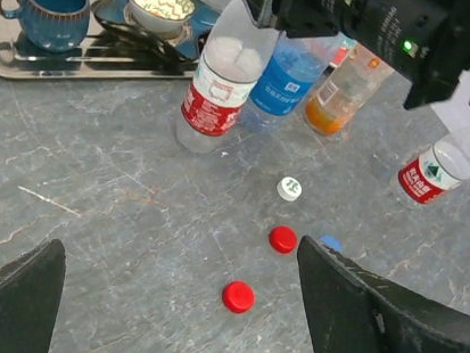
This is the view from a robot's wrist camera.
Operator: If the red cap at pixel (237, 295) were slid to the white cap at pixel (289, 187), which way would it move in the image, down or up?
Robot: up
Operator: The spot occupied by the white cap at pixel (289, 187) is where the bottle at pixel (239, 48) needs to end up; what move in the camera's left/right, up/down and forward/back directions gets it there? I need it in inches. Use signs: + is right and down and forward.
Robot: [3.2, 5.0, 6.0]
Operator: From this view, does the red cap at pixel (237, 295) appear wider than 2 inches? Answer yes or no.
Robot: no
